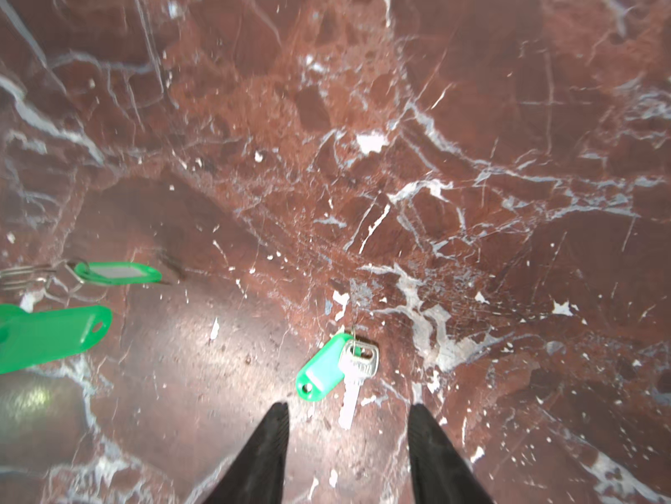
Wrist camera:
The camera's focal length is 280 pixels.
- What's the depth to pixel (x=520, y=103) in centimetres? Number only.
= 18.3
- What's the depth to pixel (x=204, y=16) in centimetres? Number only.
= 21.0
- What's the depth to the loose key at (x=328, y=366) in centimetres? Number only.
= 18.2
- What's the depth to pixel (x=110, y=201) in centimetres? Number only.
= 20.8
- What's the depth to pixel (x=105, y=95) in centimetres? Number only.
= 21.4
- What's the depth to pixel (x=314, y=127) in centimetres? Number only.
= 19.6
